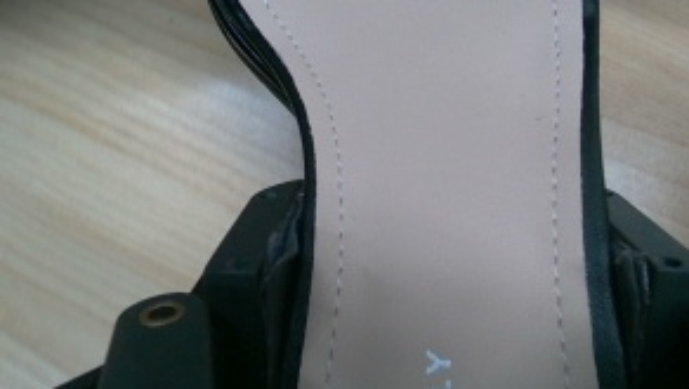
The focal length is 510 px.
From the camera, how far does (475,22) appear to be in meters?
0.087

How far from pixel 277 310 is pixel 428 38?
51 mm

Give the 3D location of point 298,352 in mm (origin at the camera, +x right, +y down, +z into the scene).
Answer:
(-6, 23, 75)

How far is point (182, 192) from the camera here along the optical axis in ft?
0.560

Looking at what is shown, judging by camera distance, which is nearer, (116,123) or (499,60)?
(499,60)

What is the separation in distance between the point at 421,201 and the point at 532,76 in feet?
0.093

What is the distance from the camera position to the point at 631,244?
72mm

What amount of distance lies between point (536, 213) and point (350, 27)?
0.044 metres

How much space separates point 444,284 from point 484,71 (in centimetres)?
3.6

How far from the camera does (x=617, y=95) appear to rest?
6.09 inches

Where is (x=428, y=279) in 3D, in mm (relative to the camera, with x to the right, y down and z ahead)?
(12, 12, 75)

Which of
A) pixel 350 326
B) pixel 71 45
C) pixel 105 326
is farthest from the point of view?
pixel 71 45

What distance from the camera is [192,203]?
169 millimetres

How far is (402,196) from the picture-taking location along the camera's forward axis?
0.081 m

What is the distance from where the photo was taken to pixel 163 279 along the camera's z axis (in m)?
0.165

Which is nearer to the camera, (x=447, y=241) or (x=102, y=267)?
(x=447, y=241)

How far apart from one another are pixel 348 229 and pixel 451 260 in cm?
1.7

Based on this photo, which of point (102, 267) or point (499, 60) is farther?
point (102, 267)

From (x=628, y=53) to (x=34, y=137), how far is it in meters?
0.201

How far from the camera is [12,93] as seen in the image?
0.619ft

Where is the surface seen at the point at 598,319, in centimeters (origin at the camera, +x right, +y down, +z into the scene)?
(3.6, 1.8, 7.0)

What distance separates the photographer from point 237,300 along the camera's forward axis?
69mm

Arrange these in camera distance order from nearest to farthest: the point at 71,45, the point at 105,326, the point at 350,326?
1. the point at 350,326
2. the point at 105,326
3. the point at 71,45
